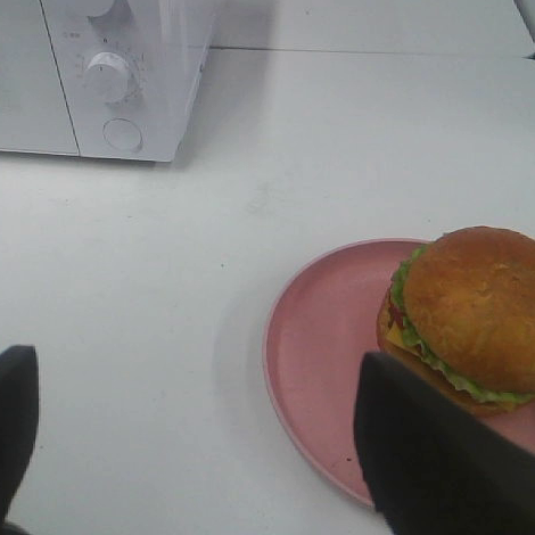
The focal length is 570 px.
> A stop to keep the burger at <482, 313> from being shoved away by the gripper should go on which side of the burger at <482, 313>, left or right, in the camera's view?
right
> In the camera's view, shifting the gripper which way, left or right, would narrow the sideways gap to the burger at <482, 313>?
right
